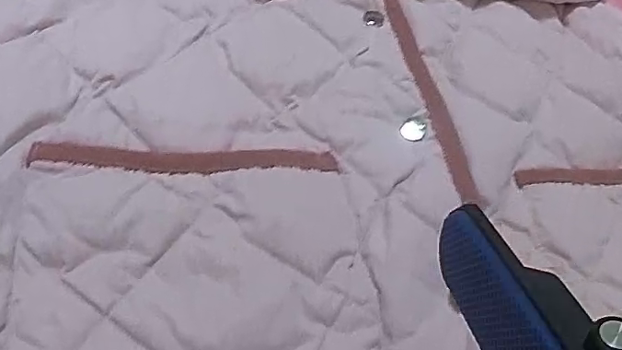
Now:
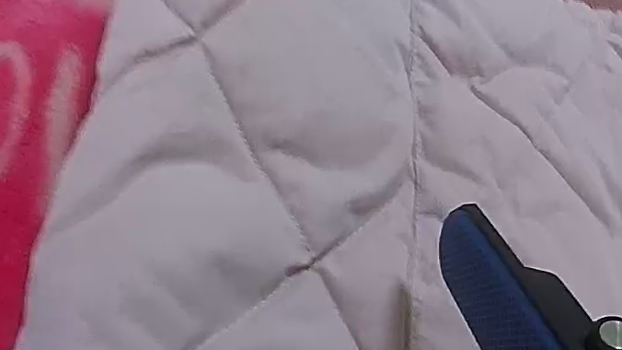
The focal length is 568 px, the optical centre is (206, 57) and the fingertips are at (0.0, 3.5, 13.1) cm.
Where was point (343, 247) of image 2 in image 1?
out of view
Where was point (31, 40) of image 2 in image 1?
out of view
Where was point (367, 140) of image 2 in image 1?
out of view
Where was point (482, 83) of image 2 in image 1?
[66, 272]
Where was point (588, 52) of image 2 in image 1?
[181, 224]
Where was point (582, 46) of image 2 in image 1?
[172, 220]
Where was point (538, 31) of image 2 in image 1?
[121, 218]
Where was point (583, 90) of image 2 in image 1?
[169, 261]
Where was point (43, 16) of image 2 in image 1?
out of view
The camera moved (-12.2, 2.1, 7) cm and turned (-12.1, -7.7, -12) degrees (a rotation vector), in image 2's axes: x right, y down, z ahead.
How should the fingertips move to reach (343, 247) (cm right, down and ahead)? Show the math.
Match in image 1: out of view, so can't triangulate
Depth by eye ~ 12.4 cm
Right of the camera ~ 3.2 cm
Down from the camera ~ 4.4 cm
Offset = (right, down, depth) - fingertips = (3.2, 4.4, 12.4) - (0.0, 3.5, 13.1) = (3.2, 0.9, -0.7) cm
Would closing now pinch that exact spot? maybe
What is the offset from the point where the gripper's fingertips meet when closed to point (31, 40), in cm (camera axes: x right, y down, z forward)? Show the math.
Match in image 1: out of view, so can't triangulate
Depth by eye ~ 17.3 cm
Right of the camera ~ -5.5 cm
Down from the camera ~ -0.5 cm
Offset = (right, down, depth) - fingertips = (-5.5, -0.5, 17.3) - (0.0, 3.5, 13.1) = (-5.5, -4.0, 4.2) cm
Would closing now pinch that exact spot? no
